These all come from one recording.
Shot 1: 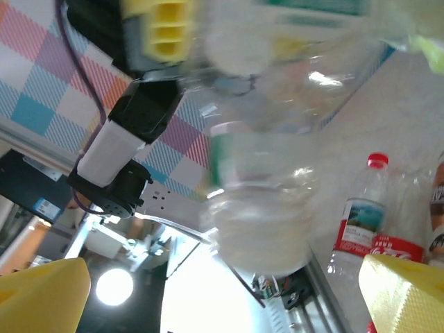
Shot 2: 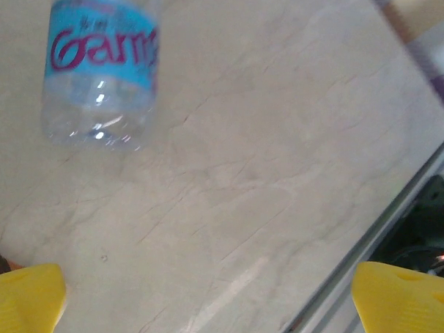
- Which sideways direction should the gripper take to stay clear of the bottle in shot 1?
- Left.
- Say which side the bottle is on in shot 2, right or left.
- Left.
